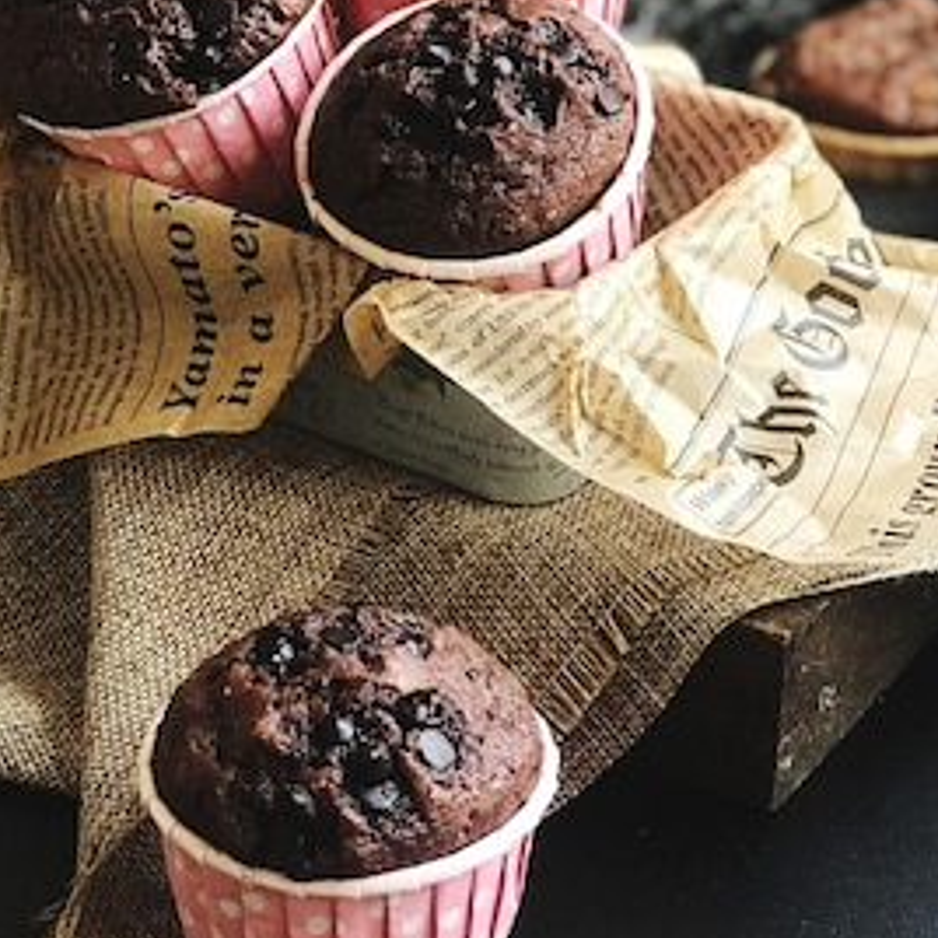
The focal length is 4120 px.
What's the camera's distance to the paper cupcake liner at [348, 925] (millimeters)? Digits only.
689
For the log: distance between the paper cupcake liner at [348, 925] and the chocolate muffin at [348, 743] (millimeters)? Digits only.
30
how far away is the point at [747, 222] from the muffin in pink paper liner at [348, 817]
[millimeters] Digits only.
159
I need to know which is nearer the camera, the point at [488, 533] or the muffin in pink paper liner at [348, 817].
muffin in pink paper liner at [348, 817]
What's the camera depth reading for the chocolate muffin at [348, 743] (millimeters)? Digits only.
695
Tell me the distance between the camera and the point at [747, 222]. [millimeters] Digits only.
792
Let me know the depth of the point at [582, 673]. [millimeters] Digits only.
761
